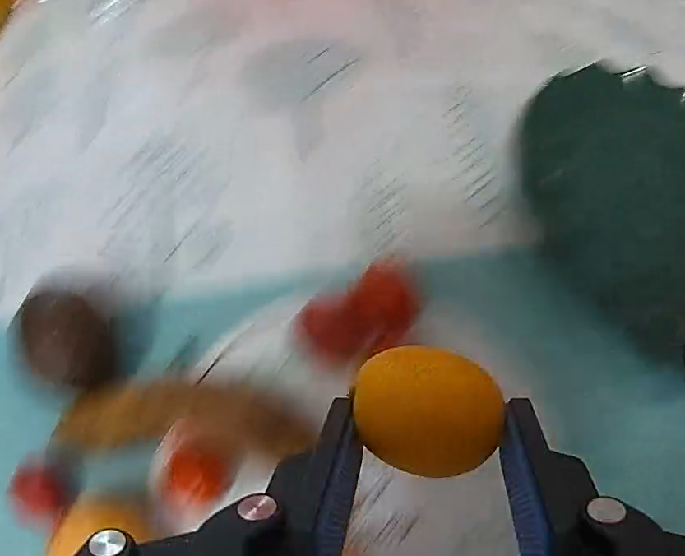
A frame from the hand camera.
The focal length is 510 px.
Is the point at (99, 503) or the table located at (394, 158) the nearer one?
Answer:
point at (99, 503)
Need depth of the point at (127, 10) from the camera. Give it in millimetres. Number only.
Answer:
411
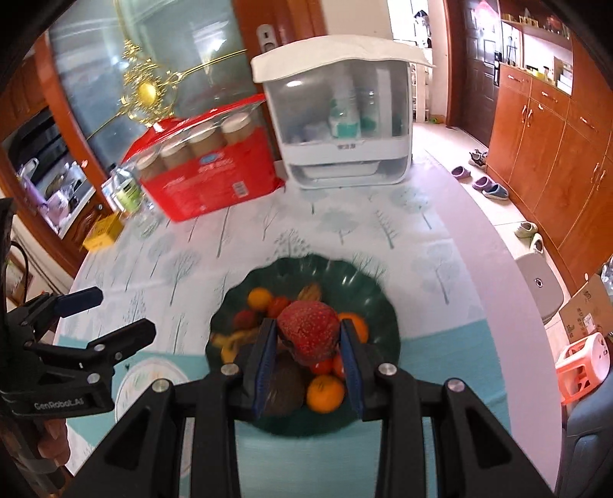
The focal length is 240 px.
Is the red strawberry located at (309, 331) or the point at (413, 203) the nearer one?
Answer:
red strawberry located at (309, 331)
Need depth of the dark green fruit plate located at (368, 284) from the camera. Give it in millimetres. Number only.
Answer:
292
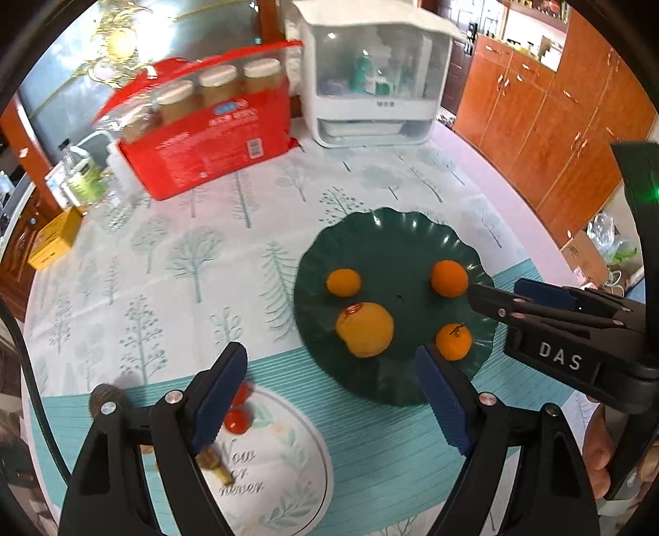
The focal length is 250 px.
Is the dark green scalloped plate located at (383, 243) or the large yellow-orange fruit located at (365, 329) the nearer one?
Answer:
large yellow-orange fruit
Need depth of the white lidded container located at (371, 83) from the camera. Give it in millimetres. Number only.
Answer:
327
